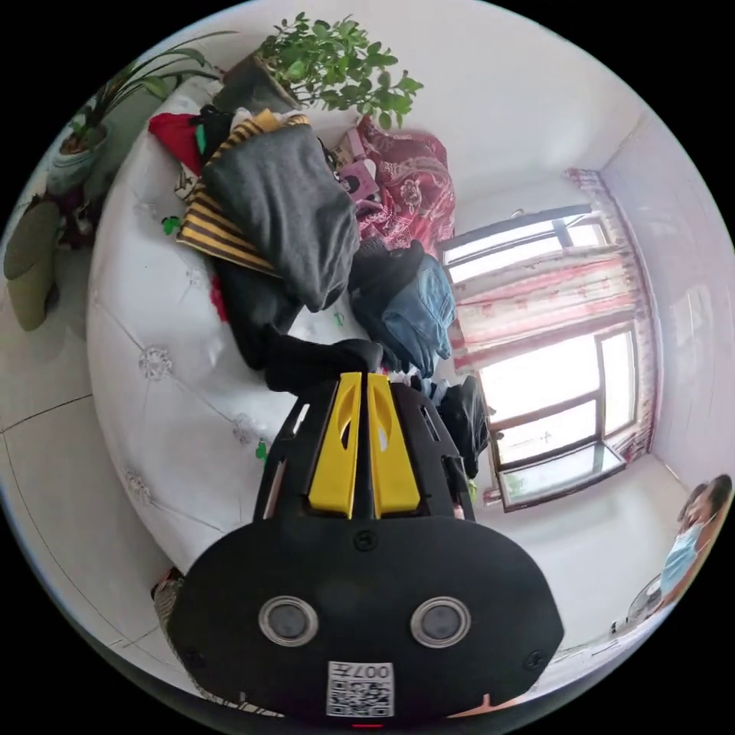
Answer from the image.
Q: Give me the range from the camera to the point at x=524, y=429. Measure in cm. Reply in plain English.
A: In camera coordinates, the point at x=524, y=429 has a depth of 201.1 centimeters.
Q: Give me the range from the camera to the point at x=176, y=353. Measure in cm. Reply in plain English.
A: In camera coordinates, the point at x=176, y=353 has a depth of 18.3 centimeters.
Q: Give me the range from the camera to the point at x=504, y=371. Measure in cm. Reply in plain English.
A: In camera coordinates, the point at x=504, y=371 has a depth of 206.0 centimeters.
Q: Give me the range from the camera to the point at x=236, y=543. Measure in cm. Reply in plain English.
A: In camera coordinates, the point at x=236, y=543 has a depth of 4.1 centimeters.
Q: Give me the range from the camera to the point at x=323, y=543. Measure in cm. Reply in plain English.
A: In camera coordinates, the point at x=323, y=543 has a depth of 4.5 centimeters.
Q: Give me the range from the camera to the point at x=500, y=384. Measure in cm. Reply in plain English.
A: In camera coordinates, the point at x=500, y=384 has a depth of 209.6 centimeters.
